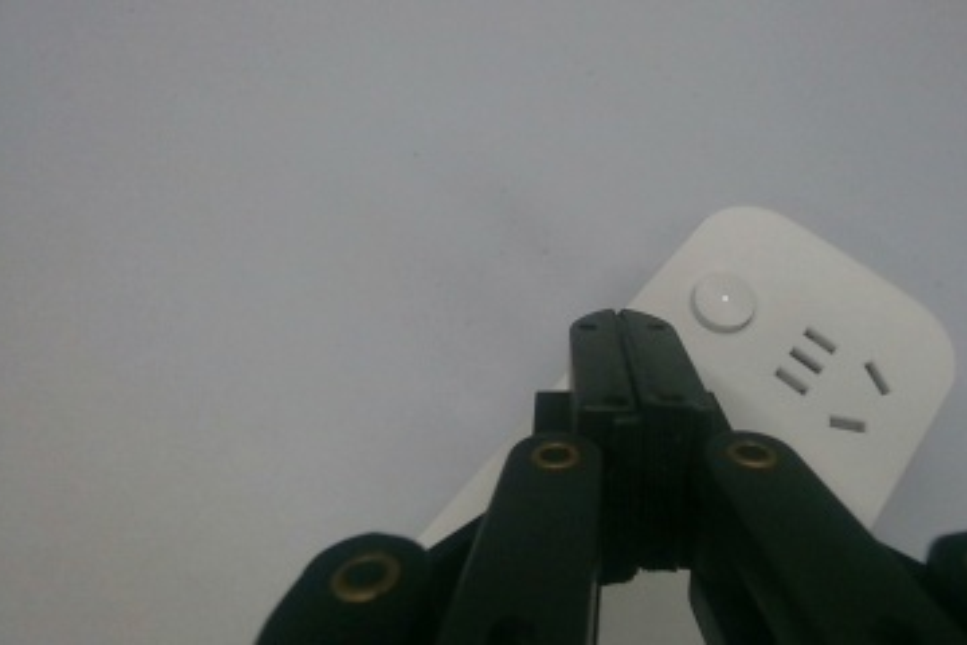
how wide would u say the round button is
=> 1.5 centimeters
